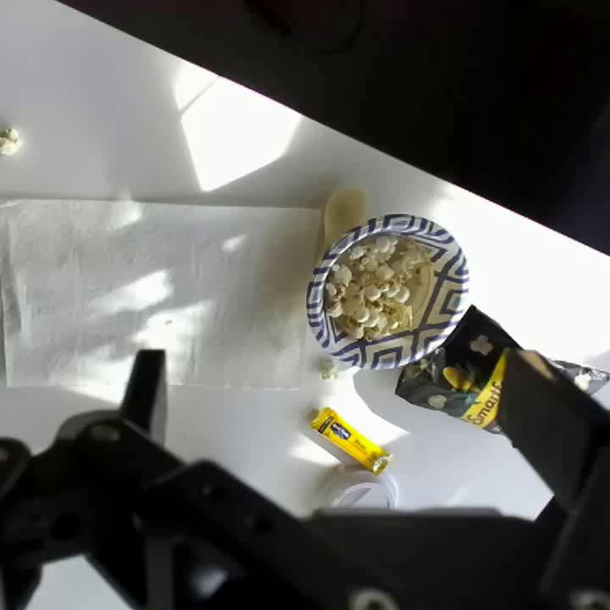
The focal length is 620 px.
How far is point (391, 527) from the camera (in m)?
0.093
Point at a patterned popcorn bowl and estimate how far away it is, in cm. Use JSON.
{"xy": [447, 291], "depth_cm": 57.7}
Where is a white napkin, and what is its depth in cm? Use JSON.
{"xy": [159, 291], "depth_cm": 56.9}
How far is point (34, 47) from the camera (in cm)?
47.8
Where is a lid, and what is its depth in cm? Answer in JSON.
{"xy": [363, 491], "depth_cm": 68.7}
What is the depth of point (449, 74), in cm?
114.9
